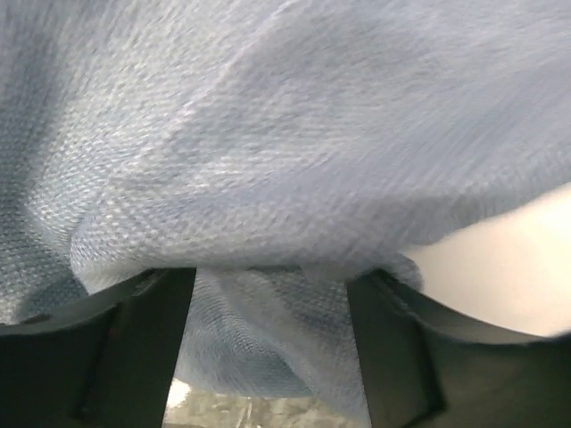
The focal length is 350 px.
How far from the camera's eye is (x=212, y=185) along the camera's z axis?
0.120 metres

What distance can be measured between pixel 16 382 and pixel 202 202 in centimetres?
7.0

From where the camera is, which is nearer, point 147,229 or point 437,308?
point 437,308

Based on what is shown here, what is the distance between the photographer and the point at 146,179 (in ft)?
0.394

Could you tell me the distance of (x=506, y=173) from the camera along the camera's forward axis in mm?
127

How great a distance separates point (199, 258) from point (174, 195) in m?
0.023

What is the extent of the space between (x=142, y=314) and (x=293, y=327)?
68mm

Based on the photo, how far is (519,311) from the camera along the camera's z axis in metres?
0.191

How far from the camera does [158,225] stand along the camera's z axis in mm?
113

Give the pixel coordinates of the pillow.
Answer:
[500,267]

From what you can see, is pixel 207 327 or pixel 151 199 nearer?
pixel 151 199

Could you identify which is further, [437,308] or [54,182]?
[54,182]

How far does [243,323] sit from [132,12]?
0.415 feet

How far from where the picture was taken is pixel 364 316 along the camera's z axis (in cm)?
11.7

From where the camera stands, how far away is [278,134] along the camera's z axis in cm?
12.2

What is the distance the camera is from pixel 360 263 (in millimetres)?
116

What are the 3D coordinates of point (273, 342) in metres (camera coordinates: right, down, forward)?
(-0.005, 0.056, 0.154)

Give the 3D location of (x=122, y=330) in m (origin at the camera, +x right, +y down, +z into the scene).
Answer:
(-0.039, 0.028, 0.084)
